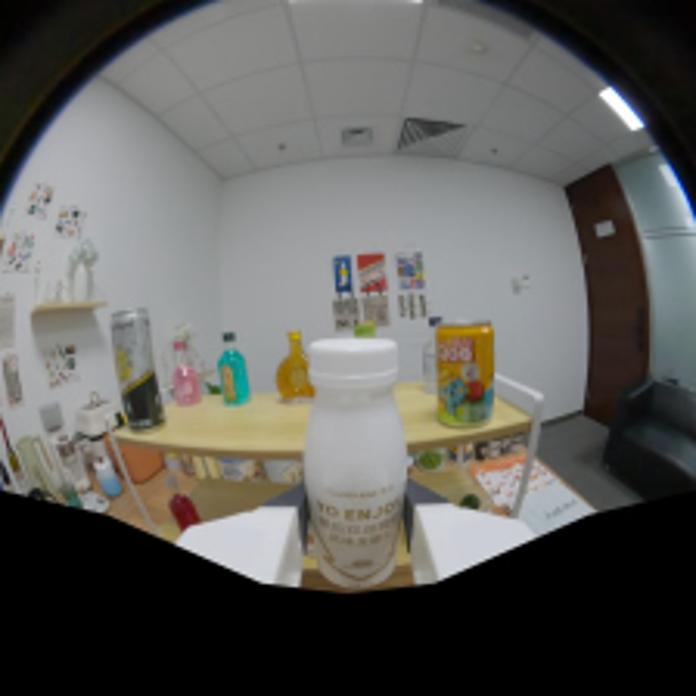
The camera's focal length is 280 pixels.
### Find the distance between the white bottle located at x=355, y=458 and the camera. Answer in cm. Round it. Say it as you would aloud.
Nine centimetres.

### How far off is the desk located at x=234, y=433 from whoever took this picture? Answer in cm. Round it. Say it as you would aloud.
Twenty-five centimetres.

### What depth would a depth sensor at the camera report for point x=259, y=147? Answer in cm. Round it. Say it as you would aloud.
One hundred fifty-six centimetres.

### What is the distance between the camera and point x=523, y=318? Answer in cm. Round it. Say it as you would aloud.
Two hundred one centimetres.

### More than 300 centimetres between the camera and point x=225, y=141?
No.

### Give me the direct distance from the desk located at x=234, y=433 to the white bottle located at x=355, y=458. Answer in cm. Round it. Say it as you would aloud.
Twenty-one centimetres.

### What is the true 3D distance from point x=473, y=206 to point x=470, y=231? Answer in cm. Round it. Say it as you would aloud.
Twenty-five centimetres.

